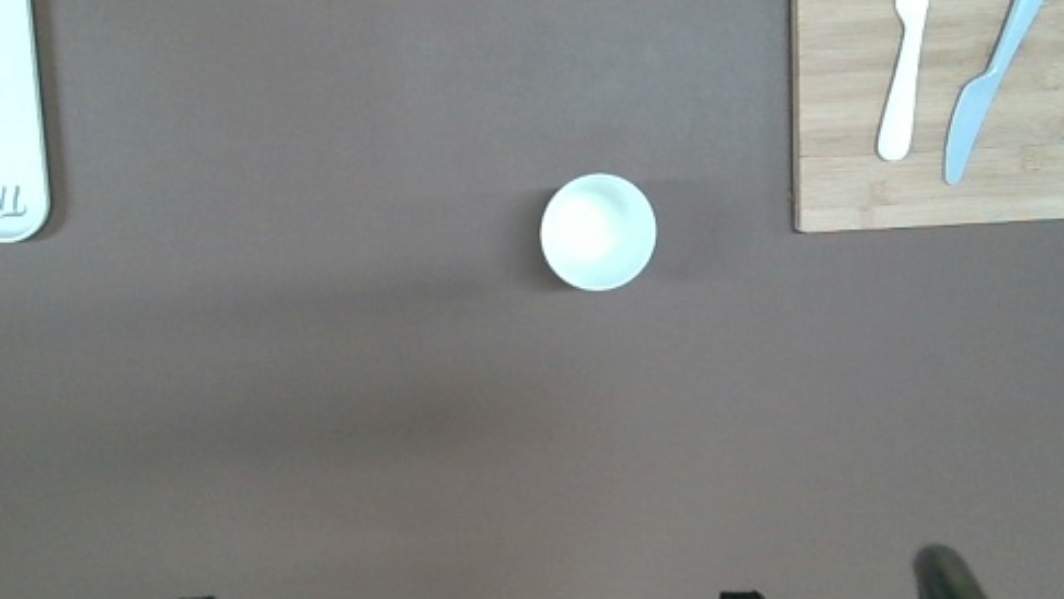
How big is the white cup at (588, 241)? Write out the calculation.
Physical size ≈ 7.9 cm
Opposite edges: (557, 273), (639, 191)
Size in pixels = √((639 - 557)² + (273 - 191)²) = 116 px
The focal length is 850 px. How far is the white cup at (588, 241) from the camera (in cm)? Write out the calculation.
Distance from the camera = focal length × physical size / size in pixels = 850 × 7.9 / 116 = 57.9 cm
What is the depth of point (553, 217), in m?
0.587
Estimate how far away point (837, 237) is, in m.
0.636
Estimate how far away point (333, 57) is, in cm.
62.4
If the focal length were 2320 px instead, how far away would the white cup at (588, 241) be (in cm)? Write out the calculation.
Distance from the camera = focal length × physical size / size in pixels = 2320 × 7.9 / 116 = 158.0 cm
